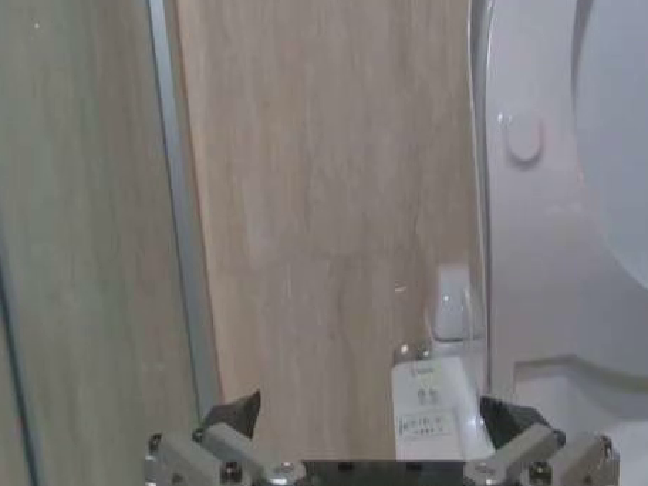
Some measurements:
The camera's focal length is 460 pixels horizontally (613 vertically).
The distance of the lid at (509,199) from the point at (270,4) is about 501 millimetres.
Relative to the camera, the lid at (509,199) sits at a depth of 399 millimetres.
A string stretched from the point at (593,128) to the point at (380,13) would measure 383 millimetres.
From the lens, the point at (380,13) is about 735 millimetres away.
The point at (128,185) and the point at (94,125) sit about 88 millimetres from each other.
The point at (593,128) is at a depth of 457 millimetres.
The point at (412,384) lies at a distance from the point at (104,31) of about 600 millimetres.
